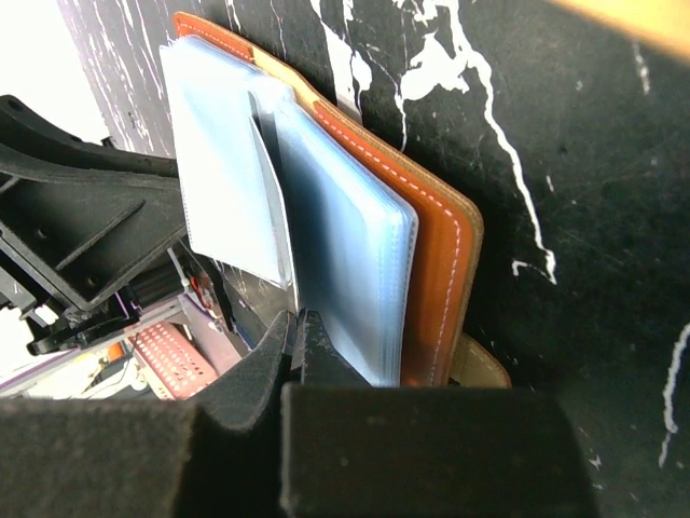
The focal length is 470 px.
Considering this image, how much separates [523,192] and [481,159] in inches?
0.43

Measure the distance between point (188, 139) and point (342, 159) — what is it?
0.09 meters

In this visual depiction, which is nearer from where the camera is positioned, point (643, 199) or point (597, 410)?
point (643, 199)

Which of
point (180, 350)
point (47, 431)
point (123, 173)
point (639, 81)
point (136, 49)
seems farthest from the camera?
point (180, 350)

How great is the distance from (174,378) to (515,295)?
0.78 meters

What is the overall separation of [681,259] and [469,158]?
41mm

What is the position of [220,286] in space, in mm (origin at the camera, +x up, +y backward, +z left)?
(-24, -403, 109)

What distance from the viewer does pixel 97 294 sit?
8.36 inches

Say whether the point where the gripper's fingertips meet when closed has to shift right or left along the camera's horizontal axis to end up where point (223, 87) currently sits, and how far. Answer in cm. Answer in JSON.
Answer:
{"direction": "left", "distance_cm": 2.6}

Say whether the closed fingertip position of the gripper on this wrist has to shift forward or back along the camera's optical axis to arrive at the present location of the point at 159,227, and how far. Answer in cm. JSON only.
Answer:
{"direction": "forward", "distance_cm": 6.5}

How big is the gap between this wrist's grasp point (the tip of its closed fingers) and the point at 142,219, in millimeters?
107

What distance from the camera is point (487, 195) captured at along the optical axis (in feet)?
0.32

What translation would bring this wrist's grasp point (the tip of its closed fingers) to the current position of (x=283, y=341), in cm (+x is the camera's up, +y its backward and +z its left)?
(-0.1, 3.8, 0.0)

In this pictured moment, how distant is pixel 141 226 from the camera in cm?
21.2

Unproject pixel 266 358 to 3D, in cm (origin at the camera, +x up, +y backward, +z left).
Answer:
(-2.1, -9.8, 1.7)

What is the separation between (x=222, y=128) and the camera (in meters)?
0.16

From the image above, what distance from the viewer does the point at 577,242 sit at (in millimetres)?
83

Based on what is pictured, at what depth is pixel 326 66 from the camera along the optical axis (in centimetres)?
12.4

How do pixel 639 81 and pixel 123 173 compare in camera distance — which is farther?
pixel 123 173

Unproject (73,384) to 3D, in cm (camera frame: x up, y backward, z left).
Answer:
(-35.7, -128.0, 77.1)

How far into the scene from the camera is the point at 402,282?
104 millimetres

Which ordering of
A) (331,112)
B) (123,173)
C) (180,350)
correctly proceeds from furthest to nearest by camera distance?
(180,350) > (123,173) > (331,112)

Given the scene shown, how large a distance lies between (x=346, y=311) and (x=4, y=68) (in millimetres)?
651

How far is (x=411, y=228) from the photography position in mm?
97

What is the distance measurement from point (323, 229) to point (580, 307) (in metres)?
0.07

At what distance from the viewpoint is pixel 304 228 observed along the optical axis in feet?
0.48

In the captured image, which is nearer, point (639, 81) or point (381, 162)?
point (639, 81)
